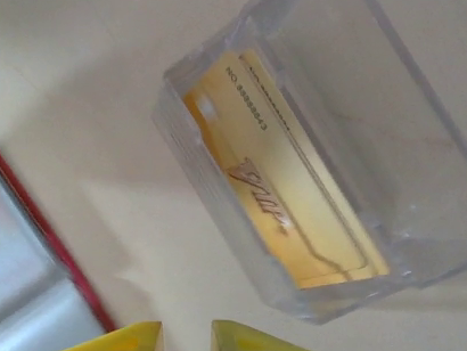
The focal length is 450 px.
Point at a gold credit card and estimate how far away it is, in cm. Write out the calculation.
Position in the image: (309, 226)
Endpoints: (212, 67), (342, 280)
Size in pixels = √((342 − 212)² + (280 − 67)²) = 250 px
Real size ≈ 8.7 cm
Distance from the camera = focal length × real size ÷ size in pixels = 450 × 8.7 ÷ 250 = 15.7 cm
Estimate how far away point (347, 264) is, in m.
0.150
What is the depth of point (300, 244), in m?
0.163
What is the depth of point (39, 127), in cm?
21.5
